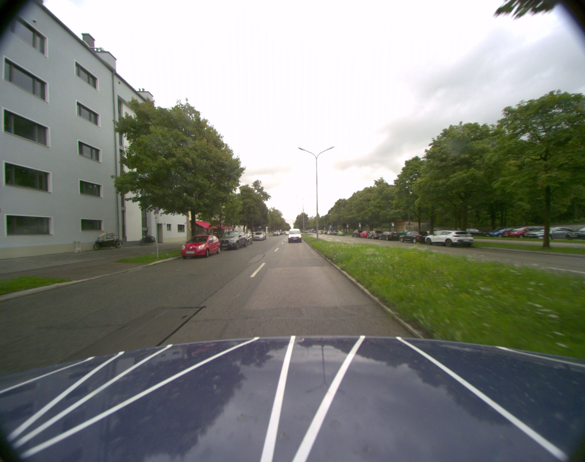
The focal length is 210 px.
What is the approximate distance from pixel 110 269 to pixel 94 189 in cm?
1096

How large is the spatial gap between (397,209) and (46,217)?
3466cm

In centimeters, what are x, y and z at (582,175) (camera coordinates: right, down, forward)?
(1638, -327, 1164)

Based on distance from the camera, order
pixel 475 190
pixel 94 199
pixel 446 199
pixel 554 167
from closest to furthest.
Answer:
1. pixel 554 167
2. pixel 94 199
3. pixel 475 190
4. pixel 446 199

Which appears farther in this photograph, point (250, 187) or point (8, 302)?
point (250, 187)

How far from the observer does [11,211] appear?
11282 millimetres

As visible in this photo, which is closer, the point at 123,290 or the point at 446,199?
the point at 123,290

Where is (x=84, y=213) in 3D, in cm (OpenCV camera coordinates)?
(-1566, -146, 1536)

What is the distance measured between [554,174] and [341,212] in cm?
5549

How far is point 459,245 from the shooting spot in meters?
17.4

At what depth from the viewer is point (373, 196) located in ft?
142

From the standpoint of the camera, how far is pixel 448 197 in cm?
2047

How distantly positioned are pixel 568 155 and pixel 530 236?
15274 mm

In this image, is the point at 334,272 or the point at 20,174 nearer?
the point at 334,272

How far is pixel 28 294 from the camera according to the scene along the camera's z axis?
5913 mm

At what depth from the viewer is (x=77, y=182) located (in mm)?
14898

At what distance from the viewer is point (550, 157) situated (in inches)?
578

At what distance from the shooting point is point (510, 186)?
13.6 m

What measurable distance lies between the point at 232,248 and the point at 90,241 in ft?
34.5

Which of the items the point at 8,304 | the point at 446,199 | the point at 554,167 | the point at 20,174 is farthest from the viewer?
the point at 446,199

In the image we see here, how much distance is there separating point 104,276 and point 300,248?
1372 cm

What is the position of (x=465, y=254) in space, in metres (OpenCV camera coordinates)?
(12.35, 1.49, 14.72)

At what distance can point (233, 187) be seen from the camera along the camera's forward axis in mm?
15907
